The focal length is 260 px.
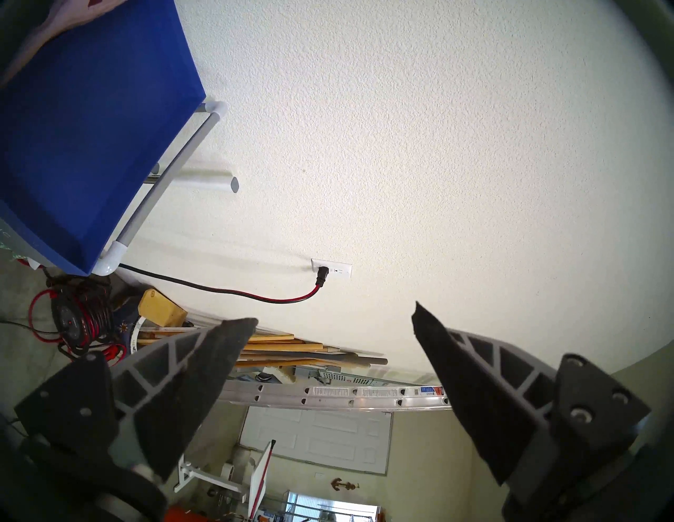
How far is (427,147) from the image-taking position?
0.38 m

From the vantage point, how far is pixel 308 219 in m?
0.57

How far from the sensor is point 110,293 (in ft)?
3.60

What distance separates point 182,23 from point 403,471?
459.7 cm

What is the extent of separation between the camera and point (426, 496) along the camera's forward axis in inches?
118.81

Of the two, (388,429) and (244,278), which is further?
(388,429)

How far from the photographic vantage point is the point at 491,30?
9.22 inches

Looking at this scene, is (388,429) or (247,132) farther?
(388,429)

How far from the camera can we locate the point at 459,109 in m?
0.33

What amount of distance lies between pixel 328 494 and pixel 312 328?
364.2 centimetres

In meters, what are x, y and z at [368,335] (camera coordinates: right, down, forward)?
(0.161, 0.367, 1.165)

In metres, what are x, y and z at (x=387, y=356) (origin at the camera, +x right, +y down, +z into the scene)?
(0.306, 0.565, 1.404)

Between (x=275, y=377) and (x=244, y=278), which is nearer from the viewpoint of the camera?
(x=244, y=278)

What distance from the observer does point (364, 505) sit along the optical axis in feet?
9.98

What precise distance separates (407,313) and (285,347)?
2.620ft

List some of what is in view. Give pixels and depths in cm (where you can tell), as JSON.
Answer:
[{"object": "outlet", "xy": [331, 269], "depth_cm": 73.2}, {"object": "blue lid", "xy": [91, 121]}]

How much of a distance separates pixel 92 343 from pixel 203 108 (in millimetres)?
1273

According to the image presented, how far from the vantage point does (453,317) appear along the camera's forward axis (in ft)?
2.78
